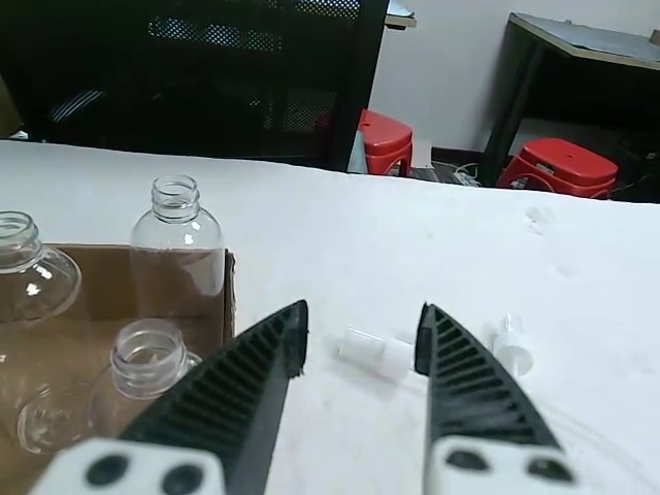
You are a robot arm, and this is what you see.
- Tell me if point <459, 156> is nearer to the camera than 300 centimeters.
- Yes
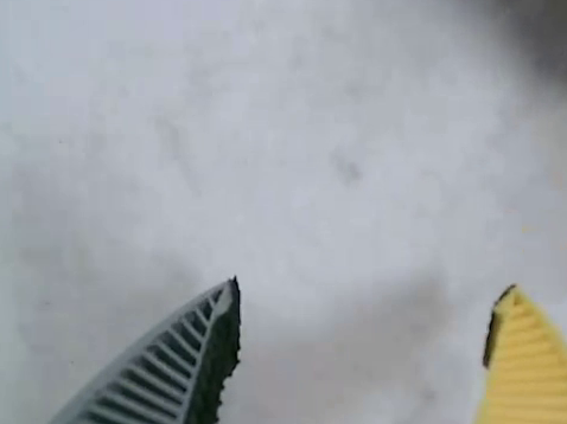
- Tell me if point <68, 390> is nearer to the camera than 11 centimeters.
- No
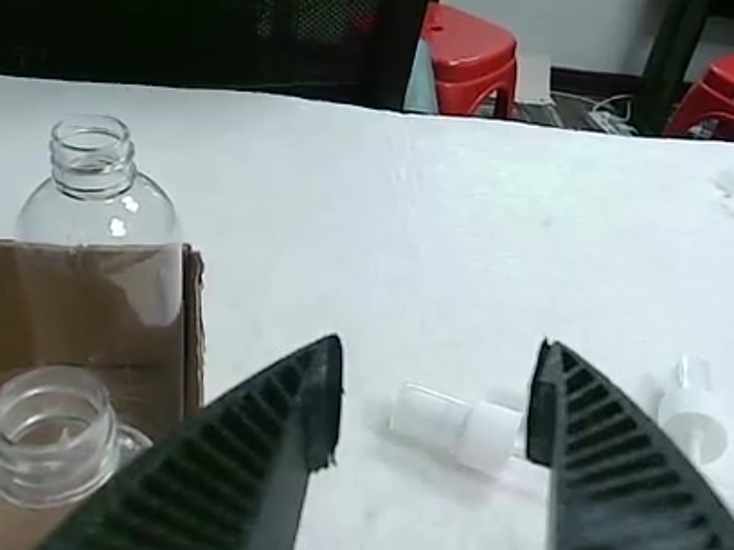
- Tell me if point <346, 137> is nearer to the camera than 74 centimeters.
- Yes
